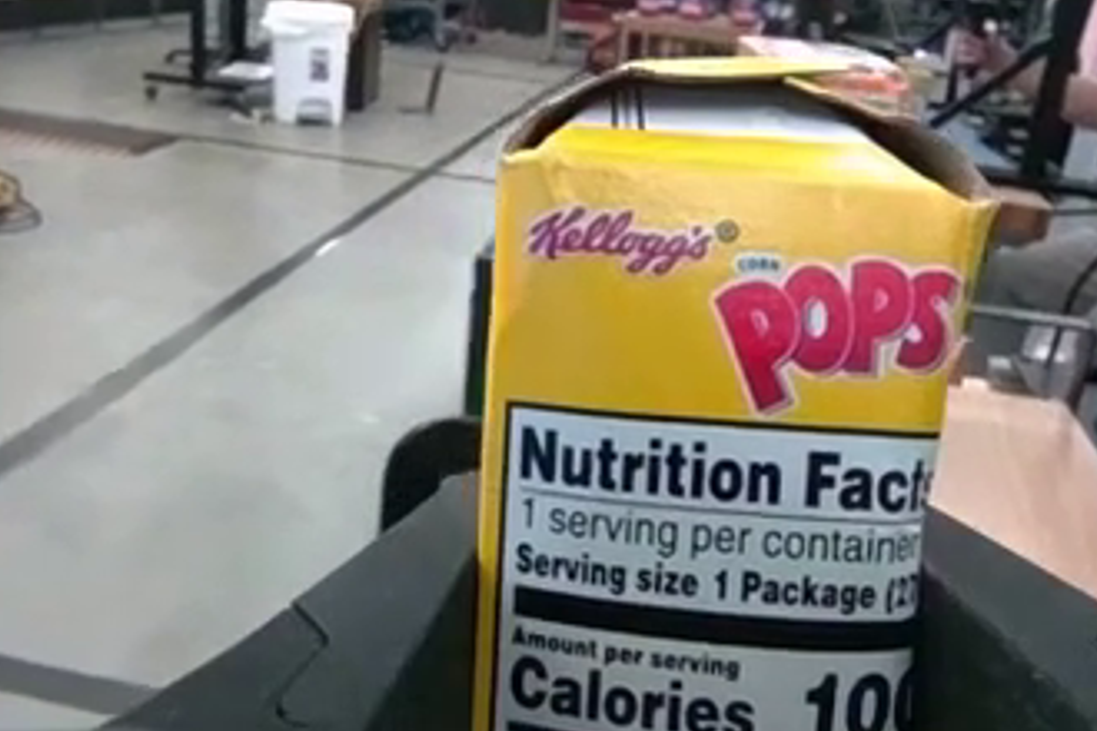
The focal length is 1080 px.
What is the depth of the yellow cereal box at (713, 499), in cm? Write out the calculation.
Actual size: about 3.3 cm
Edges: (481, 485), (925, 513)
Apparent size = sqrt((925 - 481)^2 + (513 - 485)^2) = 445 px
Distance from the camera = focal length * actual size / apparent size = 1080 * 3.3 / 445 = 8.0 cm
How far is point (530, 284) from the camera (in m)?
0.079
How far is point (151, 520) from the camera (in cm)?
205.8
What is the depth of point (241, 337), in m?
2.947
